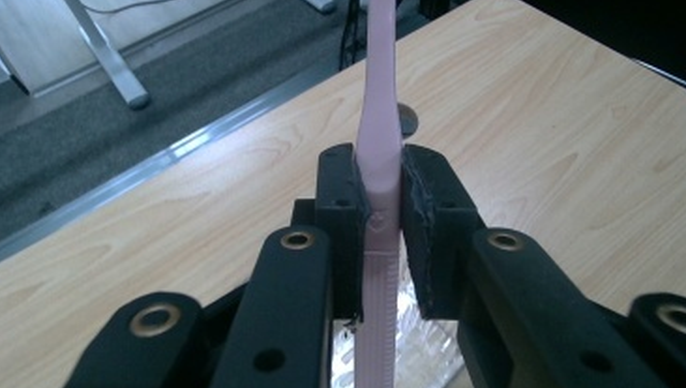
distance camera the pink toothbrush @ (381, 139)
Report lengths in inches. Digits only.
3.7

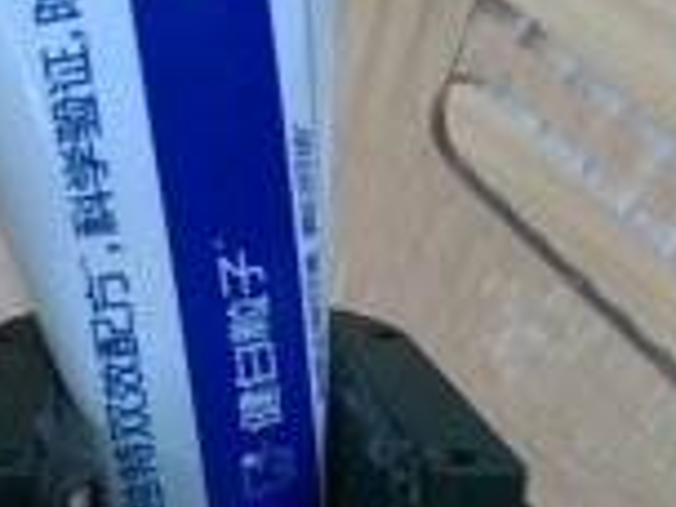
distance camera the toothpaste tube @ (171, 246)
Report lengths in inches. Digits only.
3.0

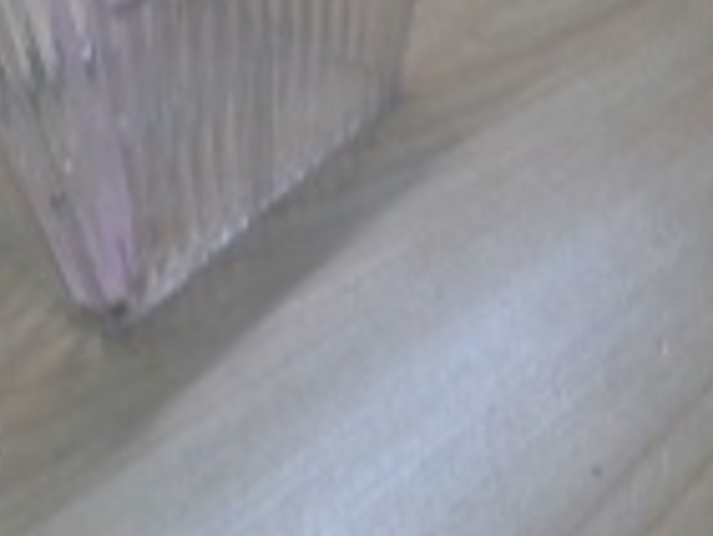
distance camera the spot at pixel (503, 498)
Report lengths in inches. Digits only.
8.6

